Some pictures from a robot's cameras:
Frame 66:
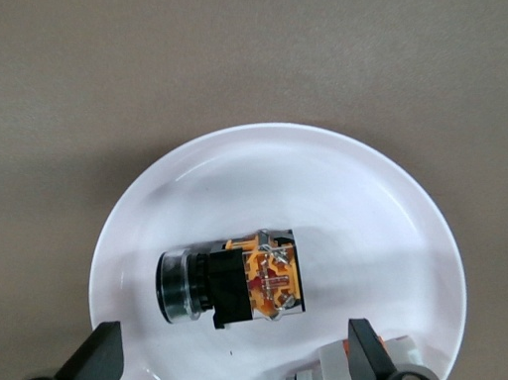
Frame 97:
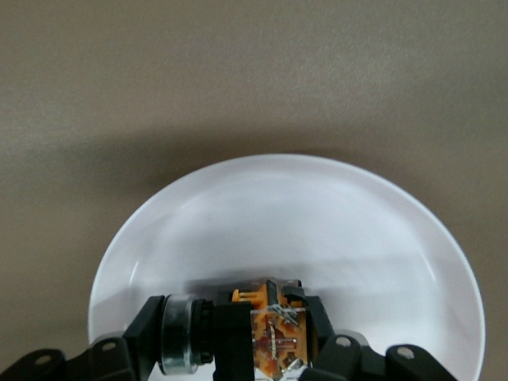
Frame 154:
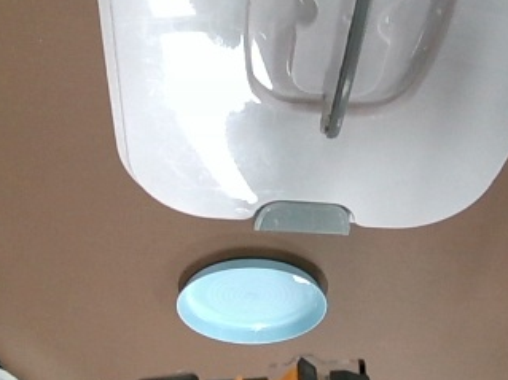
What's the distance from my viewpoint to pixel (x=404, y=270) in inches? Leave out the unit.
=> 28.7
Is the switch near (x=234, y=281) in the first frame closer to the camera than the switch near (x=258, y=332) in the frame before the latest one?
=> No.
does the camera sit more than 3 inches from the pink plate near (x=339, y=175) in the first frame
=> Yes.
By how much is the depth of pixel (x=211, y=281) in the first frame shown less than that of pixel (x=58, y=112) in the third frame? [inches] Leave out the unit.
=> 14.4
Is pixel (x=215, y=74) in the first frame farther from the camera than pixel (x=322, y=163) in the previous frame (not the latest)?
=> Yes.
